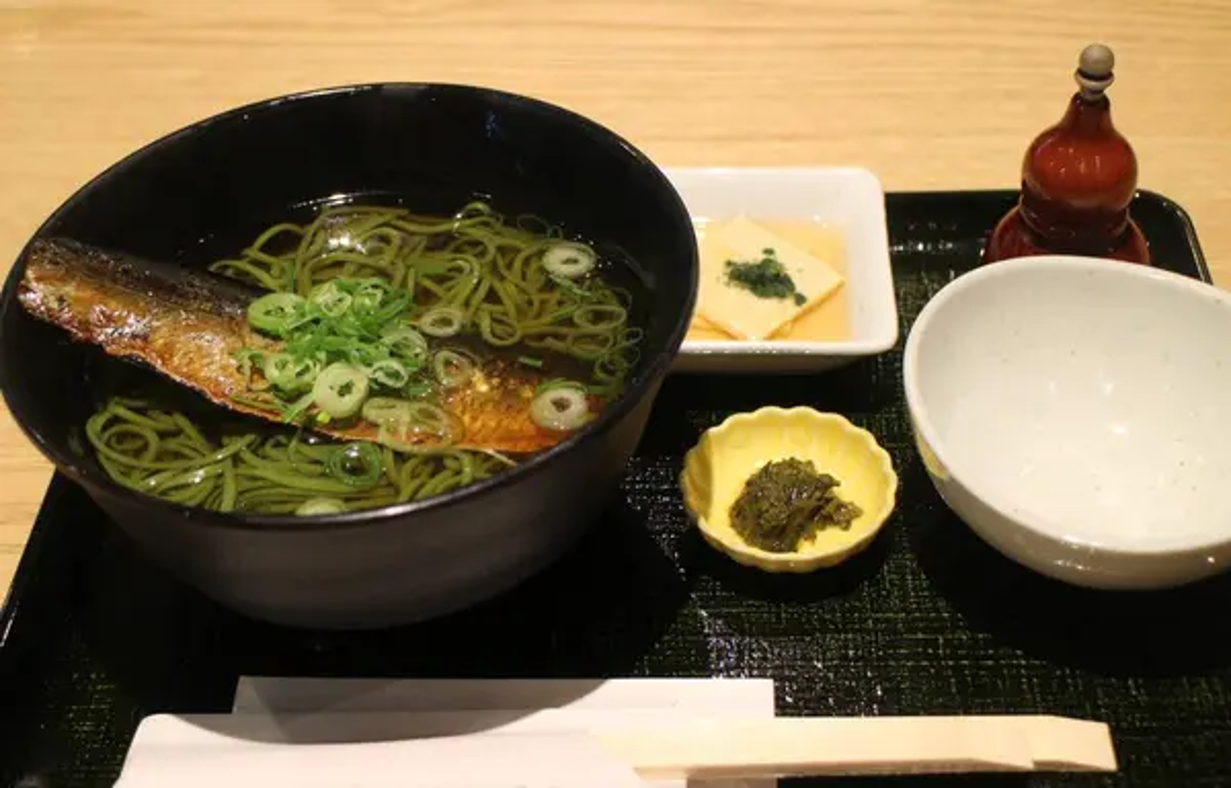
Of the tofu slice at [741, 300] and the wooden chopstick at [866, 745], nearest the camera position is the wooden chopstick.
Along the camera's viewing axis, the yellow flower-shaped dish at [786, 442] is 51.7 centimeters out.
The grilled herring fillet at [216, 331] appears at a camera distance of 49.0 centimeters.
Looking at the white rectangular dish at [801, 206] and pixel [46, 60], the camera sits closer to the white rectangular dish at [801, 206].
